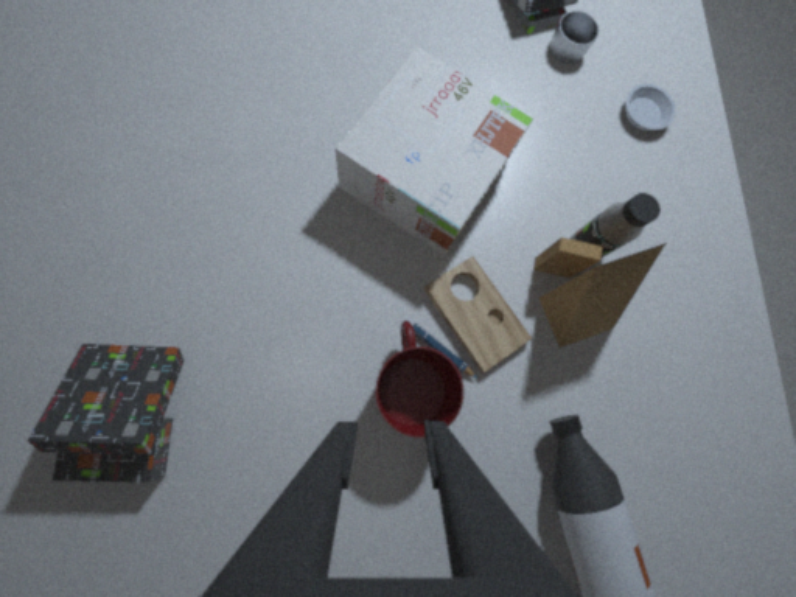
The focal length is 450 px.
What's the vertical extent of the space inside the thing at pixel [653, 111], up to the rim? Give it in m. Approx. 0.012 m.
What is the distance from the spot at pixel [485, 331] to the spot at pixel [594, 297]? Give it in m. Approx. 0.115 m.
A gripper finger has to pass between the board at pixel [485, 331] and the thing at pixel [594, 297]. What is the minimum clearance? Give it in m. Approx. 0.032 m.
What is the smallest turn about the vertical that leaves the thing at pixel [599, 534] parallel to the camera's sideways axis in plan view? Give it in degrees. Approx. 76°.
